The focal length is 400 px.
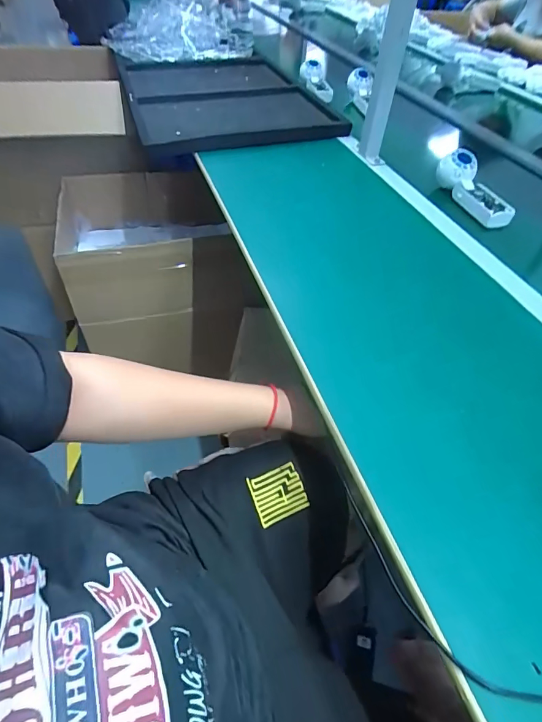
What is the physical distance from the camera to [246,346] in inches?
43.10

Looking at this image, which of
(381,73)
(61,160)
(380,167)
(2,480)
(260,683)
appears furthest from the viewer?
(61,160)

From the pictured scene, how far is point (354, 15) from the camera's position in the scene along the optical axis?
2.114 m

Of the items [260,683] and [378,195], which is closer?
[260,683]

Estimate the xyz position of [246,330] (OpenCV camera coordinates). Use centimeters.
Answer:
(-6.5, -8.3, 107.0)

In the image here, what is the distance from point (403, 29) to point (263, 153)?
319 millimetres

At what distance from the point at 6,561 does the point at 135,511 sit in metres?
0.228

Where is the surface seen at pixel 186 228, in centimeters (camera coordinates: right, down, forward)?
(-26.1, -41.1, 123.4)

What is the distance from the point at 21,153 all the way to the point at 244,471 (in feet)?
3.316

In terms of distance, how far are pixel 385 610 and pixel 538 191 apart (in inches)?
43.60

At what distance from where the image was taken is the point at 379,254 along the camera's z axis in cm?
100.5

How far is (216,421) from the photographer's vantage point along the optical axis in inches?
18.12

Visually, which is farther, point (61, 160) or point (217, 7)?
point (217, 7)

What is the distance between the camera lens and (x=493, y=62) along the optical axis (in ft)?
4.330

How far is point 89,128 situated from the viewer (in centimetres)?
98.8

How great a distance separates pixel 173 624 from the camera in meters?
0.272

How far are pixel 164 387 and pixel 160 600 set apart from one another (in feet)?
0.688

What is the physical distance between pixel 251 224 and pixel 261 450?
64.3cm

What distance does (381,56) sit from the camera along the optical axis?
634 millimetres

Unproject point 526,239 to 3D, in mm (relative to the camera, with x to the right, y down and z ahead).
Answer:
(724, -344, 1131)

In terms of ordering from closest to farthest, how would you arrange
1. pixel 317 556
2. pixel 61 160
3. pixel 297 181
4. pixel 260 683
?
pixel 260 683 < pixel 317 556 < pixel 297 181 < pixel 61 160

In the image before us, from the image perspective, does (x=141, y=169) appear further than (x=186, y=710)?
Yes

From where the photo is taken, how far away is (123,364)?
1.406 ft
